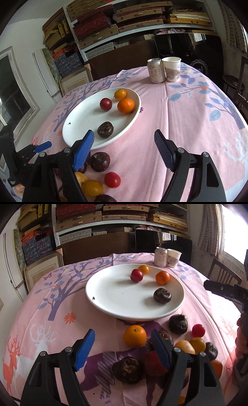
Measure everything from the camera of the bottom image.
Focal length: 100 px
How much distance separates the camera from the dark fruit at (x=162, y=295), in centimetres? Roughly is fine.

20 centimetres

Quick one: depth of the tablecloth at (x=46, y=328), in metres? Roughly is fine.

0.17 metres

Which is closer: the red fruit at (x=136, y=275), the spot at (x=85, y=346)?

the spot at (x=85, y=346)

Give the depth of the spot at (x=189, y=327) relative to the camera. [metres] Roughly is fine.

0.17 metres

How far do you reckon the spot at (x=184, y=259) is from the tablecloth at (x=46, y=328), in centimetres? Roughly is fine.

164 centimetres

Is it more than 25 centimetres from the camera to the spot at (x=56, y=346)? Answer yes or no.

no

